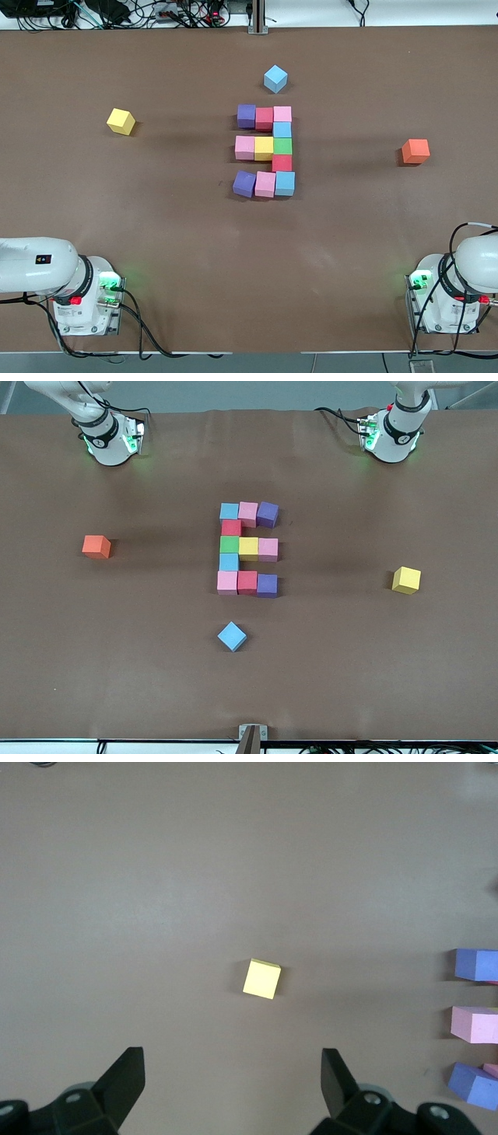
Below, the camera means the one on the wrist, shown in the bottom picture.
- What lateral offset separates the yellow cube near (261,978) from the gripper's fingertips? Tell me briefly.
- About 3.0 cm right, I think.
- What is the forward (approach-axis) distance from the jaw tips to the yellow cube near (261,978)? Tell me briefly.
- Approx. 41.9 cm.
